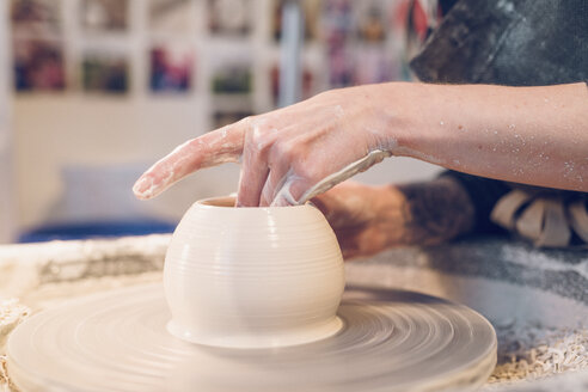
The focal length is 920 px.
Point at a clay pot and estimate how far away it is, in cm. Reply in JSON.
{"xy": [252, 276], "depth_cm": 63.3}
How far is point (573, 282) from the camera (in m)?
0.803
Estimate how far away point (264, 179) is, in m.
0.680
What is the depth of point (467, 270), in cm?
88.4
